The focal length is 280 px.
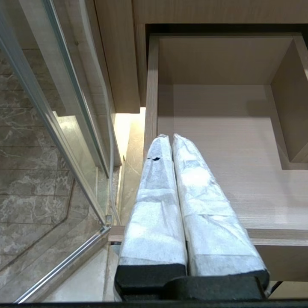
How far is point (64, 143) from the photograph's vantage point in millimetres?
368

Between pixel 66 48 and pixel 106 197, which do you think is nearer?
pixel 66 48

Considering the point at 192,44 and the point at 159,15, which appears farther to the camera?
the point at 192,44

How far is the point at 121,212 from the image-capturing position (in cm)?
68.6

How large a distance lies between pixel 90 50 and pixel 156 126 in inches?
6.40

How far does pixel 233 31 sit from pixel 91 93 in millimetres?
280

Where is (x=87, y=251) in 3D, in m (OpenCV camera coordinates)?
(-0.151, 0.223, 0.628)

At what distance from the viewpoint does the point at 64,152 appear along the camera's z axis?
14.45 inches

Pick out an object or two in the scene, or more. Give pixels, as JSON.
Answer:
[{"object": "glass shower panel", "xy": [52, 120]}]

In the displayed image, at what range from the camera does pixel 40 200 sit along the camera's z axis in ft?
2.302

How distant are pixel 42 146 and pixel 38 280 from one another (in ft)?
1.192

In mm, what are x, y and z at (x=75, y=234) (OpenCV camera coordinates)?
(-187, 193, 652)

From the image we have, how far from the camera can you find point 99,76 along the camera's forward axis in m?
0.480

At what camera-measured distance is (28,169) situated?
0.752 m

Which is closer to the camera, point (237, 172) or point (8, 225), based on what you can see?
point (237, 172)

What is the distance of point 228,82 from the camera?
0.596 metres

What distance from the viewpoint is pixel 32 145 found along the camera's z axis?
0.793 m

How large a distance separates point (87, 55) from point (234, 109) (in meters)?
0.303
